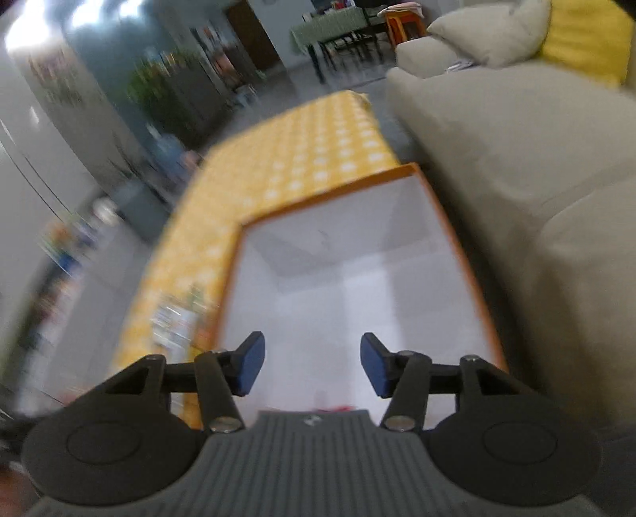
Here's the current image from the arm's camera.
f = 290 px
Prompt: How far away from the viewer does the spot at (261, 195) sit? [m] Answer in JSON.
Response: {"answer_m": 0.615}

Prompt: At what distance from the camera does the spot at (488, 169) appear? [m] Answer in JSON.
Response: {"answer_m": 0.453}

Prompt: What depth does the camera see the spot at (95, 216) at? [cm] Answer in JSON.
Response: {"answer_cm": 155.9}

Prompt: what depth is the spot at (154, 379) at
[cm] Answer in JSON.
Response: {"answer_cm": 7.3}

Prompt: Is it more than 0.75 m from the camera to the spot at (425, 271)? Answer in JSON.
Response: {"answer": false}

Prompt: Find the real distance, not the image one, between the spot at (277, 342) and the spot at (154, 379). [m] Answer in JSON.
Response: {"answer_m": 0.286}

